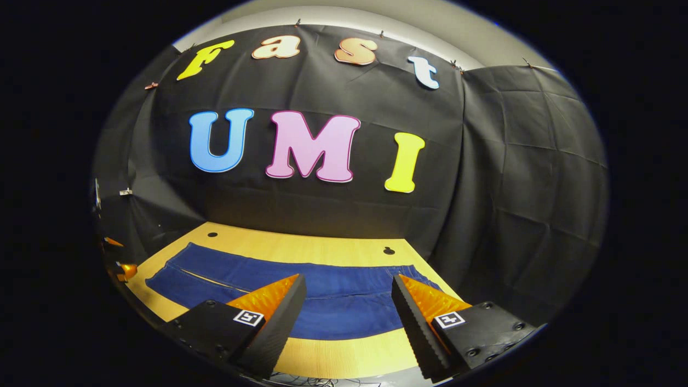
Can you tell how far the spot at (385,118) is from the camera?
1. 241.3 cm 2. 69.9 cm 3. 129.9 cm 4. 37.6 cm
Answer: 2
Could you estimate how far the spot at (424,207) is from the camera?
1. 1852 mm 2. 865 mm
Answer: 2
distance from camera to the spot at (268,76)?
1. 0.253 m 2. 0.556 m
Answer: 2
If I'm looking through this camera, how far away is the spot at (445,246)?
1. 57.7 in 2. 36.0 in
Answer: 2
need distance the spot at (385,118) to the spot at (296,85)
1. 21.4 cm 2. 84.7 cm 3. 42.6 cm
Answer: 3
